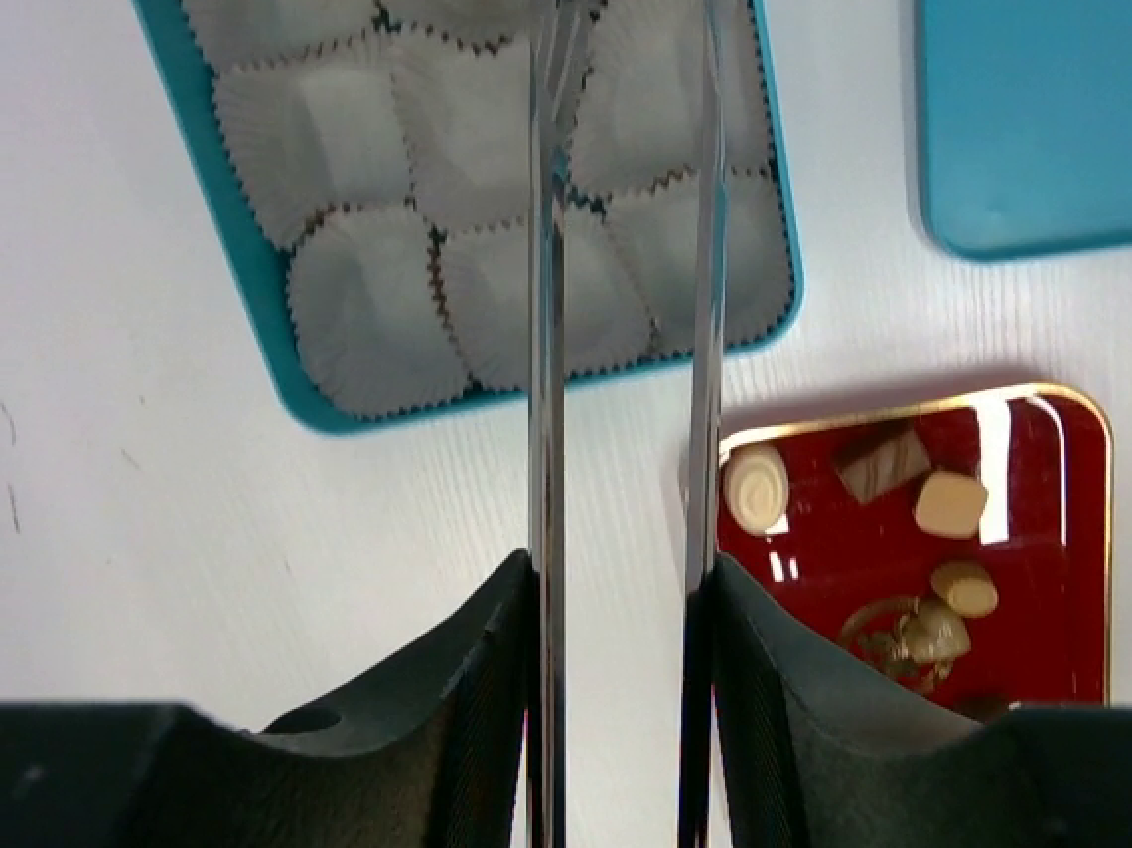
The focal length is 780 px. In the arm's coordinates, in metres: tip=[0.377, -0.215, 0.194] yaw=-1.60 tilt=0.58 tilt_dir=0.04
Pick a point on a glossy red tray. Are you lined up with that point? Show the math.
Glossy red tray: at (1035, 441)
Going straight down, the gripper lands at: (644, 393)
Error right in the image: about 0.160 m
Error up in the image: about -0.017 m
Image right, in the arm's axes = (cos(yaw), sin(yaw)) = (cos(-1.60), sin(-1.60)) = (-0.029, -1.000)
Image up, in the arm's axes = (-sin(yaw), cos(yaw)) = (1.000, -0.029)
Move = error right * image right + error up * image up = 0.160 * (-0.029, -1.000) + (-0.017) * (1.000, -0.029) = (-0.022, -0.160) m
New position = tip + move = (0.377, -0.215) + (-0.022, -0.160) = (0.355, -0.375) m
Distance to move = sqrt((-0.022)^2 + (-0.160)^2) = 0.162 m
Lined up (within 0.02 m)? 0.162 >= 0.02, so no
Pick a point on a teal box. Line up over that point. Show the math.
Teal box: at (259, 263)
Going straight down, the gripper lands at: (644, 393)
Error right in the image: about -0.135 m
Error up in the image: about 0.052 m
Image right, in the arm's axes = (cos(yaw), sin(yaw)) = (cos(-1.60), sin(-1.60)) = (-0.029, -1.000)
Image up, in the arm's axes = (-sin(yaw), cos(yaw)) = (1.000, -0.029)
Move = error right * image right + error up * image up = -0.135 * (-0.029, -1.000) + 0.052 * (1.000, -0.029) = (0.056, 0.133) m
New position = tip + move = (0.377, -0.215) + (0.056, 0.133) = (0.433, -0.082) m
Distance to move = sqrt(0.056^2 + 0.133^2) = 0.144 m
Lined up already (within 0.02 m)? 0.144 >= 0.02, so no
